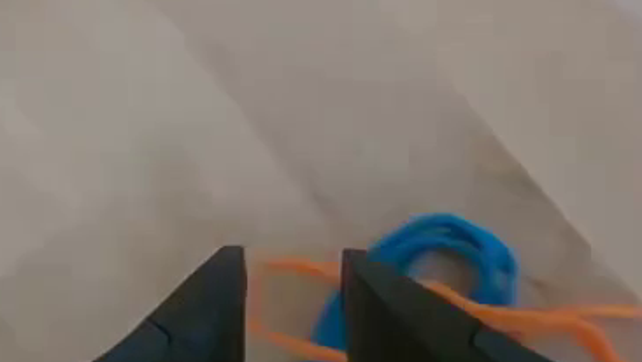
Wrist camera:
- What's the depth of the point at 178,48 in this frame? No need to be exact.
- 15cm
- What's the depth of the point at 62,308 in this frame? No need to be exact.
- 14cm
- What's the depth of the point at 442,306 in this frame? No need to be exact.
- 8cm
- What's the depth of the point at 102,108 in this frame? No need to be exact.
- 15cm
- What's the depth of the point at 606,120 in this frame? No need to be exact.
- 15cm
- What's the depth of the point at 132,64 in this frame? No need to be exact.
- 15cm
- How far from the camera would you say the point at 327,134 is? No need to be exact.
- 15cm
